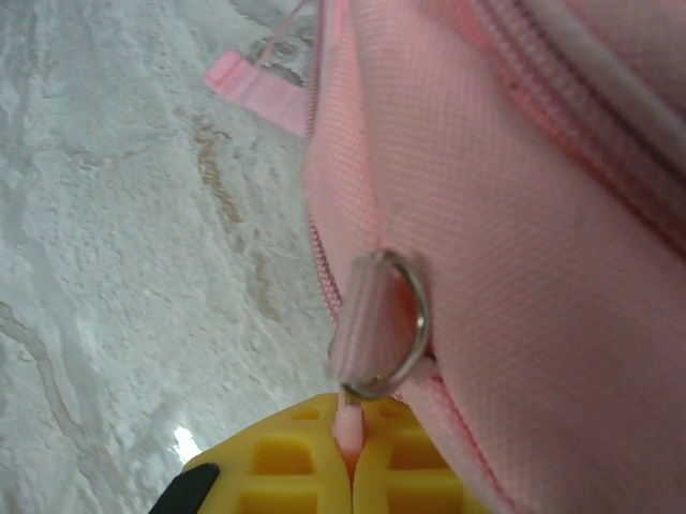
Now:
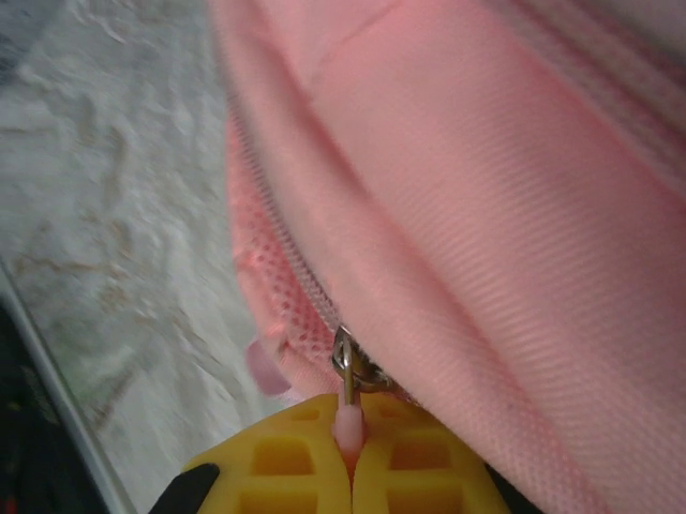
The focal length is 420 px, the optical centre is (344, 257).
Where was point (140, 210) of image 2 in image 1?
out of view
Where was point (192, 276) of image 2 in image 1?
[2, 245]
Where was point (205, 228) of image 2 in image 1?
[22, 200]
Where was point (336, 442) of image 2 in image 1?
on the gripper
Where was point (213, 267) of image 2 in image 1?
[28, 236]
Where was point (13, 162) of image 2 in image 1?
out of view
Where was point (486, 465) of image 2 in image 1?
on the gripper
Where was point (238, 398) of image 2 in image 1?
[41, 358]
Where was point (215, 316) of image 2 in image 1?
[25, 282]
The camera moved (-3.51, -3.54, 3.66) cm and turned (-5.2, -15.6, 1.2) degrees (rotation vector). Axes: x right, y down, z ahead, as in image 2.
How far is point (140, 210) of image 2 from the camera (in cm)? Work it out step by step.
Match in image 1: out of view, so can't triangulate
Depth by eye: about 24.8 cm
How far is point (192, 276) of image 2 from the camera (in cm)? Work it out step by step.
Match in image 1: (2, 245)
Lens distortion: small
With the camera's turn undone = (2, 245) rotated by (5.2, 15.6, -1.2) degrees = (159, 216)
Parallax in y = 216 - 276 = -60 px
Pixels from centre = 216 - 257 = -41 px
Depth = (focal length * move down - pixels from centre * move ahead) / parallax = (420 * (-3.54) - (-41) * 3.66) / (-60) = (-1486.8 - (-150.06)) / (-60) = -1336.74 / (-60) = 22.3 cm
